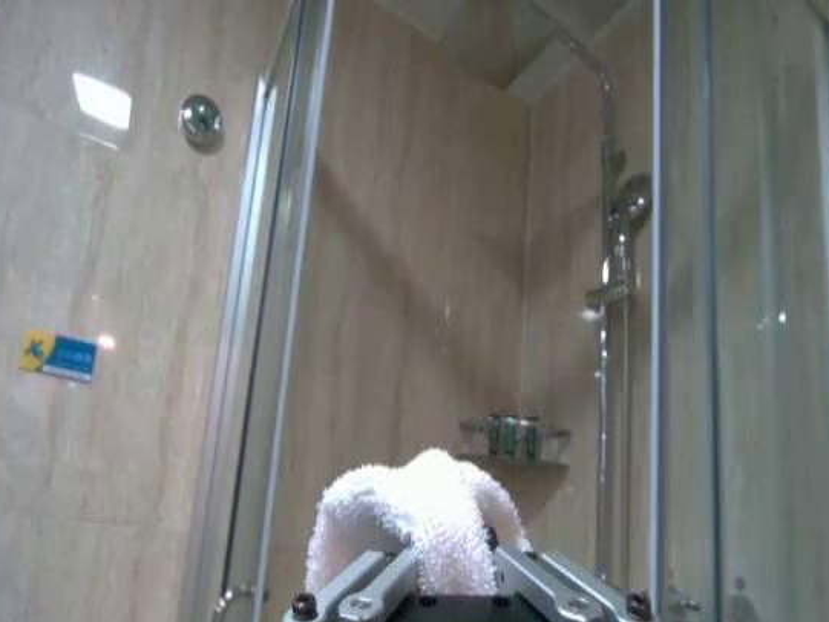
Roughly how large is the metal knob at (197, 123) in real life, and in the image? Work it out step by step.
True size ≈ 9.2 cm
Edge pixels: (180, 123), (221, 123)
Size in pixels = 221 − 180 = 41 px
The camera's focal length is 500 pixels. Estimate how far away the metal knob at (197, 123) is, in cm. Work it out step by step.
Depth = focal length × true size / size in pixels = 500 × 9.2 / 41 = 112.2 cm
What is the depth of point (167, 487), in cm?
107.6
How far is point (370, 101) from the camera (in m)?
1.396
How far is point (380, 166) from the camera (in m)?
1.396
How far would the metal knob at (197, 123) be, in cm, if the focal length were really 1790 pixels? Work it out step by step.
Depth = focal length × true size / size in pixels = 1790 × 9.2 / 41 = 401.7 cm
